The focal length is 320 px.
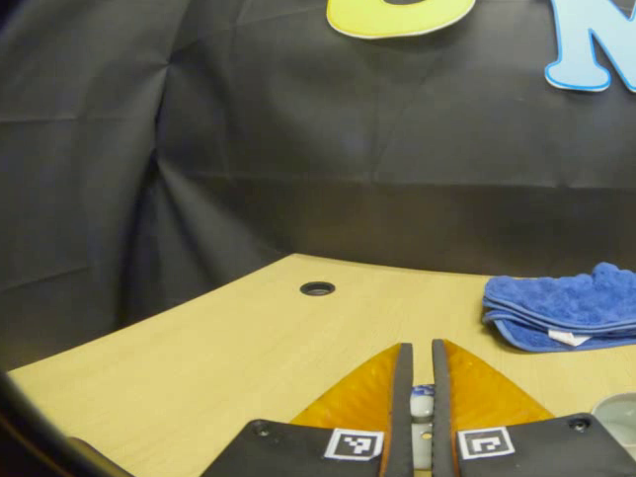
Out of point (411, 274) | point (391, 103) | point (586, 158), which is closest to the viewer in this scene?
point (586, 158)

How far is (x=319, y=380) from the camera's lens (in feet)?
0.895

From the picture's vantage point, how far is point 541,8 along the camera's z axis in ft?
0.998

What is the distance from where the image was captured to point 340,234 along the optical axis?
587 millimetres

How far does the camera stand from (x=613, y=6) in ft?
0.703

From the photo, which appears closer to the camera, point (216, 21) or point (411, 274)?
point (411, 274)

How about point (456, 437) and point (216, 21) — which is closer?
point (456, 437)

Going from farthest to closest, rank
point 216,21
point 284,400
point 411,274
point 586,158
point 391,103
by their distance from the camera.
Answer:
point 216,21 > point 411,274 > point 391,103 > point 586,158 > point 284,400

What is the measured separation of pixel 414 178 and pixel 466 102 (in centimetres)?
16.9

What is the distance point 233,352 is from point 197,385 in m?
0.070

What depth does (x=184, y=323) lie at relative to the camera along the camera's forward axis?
36.8 cm

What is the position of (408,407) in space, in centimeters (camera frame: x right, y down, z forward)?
(2.4, 6.5, 8.9)

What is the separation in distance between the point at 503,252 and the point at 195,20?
3.148ft

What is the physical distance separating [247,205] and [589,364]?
0.649 meters

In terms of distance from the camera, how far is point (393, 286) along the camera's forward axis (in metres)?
0.486

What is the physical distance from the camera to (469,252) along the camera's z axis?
0.483m

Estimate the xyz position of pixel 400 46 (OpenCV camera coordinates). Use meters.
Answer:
(0.120, -0.376, 0.442)

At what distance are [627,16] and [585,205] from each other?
1.448 feet

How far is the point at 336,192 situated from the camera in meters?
0.558

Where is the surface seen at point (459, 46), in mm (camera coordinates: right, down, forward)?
(214, -365, 397)

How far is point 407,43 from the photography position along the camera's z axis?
17.12 inches

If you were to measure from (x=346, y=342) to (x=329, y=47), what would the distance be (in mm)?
554
